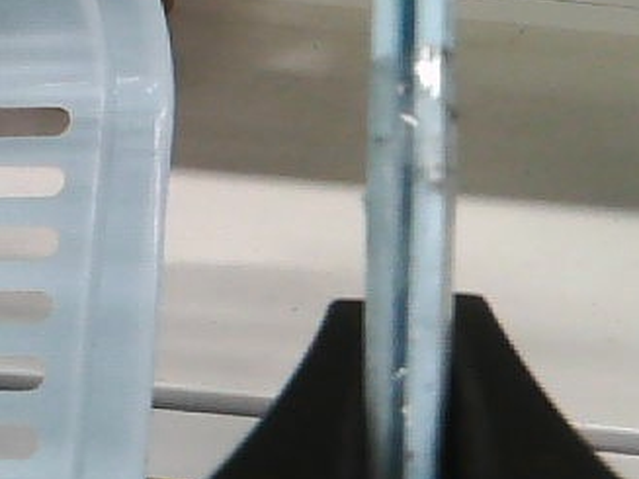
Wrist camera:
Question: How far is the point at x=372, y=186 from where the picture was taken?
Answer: It's about 10.5 centimetres away.

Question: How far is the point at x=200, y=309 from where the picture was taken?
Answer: It's about 40.1 centimetres away.

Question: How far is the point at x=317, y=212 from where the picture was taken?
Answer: It's about 45.1 centimetres away.

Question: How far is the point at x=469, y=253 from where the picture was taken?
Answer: It's about 42.8 centimetres away.

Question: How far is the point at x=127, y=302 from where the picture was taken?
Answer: It's about 22.4 centimetres away.

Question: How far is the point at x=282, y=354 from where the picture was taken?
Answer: It's about 38.5 centimetres away.

